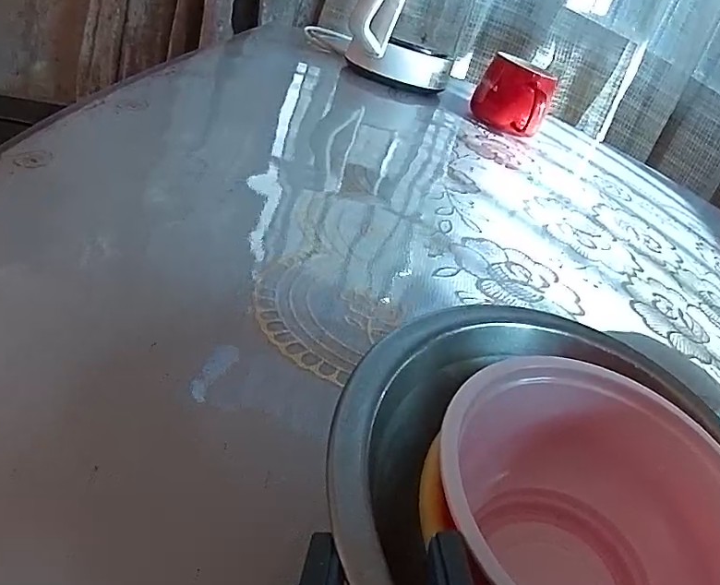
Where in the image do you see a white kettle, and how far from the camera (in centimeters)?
[396, 32], 67.1 centimeters

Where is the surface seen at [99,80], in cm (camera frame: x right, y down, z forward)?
(-59.6, -51.5, 115.8)

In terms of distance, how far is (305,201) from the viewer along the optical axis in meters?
0.344

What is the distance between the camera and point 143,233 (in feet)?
0.888

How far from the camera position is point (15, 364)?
18.3 cm

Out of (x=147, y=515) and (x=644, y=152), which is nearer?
(x=147, y=515)

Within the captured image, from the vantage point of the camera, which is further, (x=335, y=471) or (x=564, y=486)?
(x=564, y=486)

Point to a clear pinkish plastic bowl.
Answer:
(608, 521)

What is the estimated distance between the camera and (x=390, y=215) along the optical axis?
1.190ft

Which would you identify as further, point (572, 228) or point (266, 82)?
point (266, 82)

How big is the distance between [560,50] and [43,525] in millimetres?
1174

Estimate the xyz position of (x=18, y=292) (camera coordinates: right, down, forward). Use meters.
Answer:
(-0.147, -0.006, 0.214)

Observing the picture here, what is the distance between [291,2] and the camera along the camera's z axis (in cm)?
99.9

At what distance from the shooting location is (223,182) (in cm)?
33.6

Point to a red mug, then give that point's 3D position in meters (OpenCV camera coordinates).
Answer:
[513, 94], at (0.172, -0.235, 0.615)

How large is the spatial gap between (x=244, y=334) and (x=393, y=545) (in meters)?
0.133

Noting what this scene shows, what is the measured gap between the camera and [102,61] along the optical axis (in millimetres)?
1129

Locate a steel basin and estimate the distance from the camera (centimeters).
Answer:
(479, 323), 18.8 centimeters

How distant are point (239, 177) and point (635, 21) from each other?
41.20 inches

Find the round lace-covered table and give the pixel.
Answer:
(64,401)

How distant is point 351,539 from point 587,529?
3.97 inches

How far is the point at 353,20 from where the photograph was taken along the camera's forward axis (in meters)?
0.588
